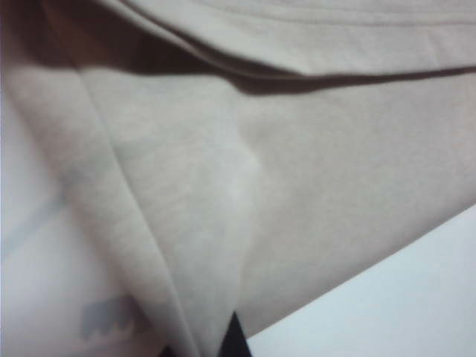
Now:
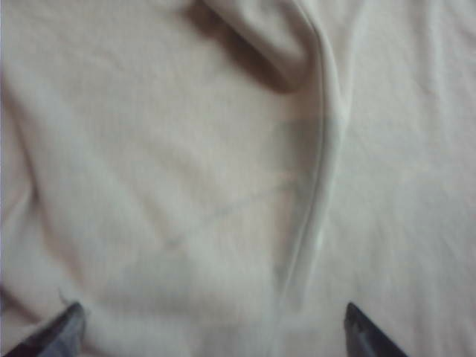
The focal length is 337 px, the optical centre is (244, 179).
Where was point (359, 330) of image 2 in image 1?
on the gripper
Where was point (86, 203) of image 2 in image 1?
out of view
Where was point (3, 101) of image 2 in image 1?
out of view
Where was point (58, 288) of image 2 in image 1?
out of view
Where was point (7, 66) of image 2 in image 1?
out of view
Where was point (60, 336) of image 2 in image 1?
on the gripper
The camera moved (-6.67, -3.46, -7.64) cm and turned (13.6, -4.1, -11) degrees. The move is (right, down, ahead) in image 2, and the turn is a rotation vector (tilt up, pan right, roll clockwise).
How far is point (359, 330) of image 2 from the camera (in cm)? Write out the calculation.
Same point in image 1: it moves with the camera, so can't triangulate
Depth by eye: about 8.4 cm
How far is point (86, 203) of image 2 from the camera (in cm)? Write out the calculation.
Same point in image 1: out of view, so can't triangulate
Depth by eye: about 14.6 cm
